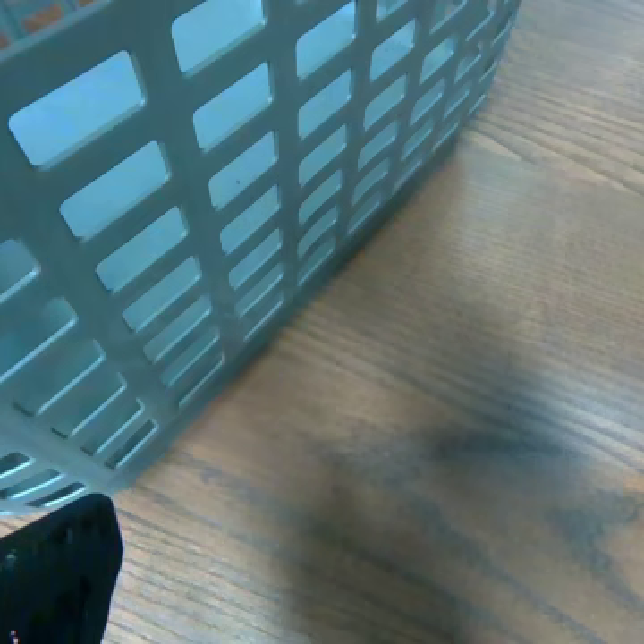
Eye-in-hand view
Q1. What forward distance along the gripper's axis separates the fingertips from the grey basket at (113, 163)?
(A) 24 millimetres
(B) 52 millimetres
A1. (B) 52 millimetres

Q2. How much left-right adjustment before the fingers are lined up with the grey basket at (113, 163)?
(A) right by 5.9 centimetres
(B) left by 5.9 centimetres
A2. (B) left by 5.9 centimetres

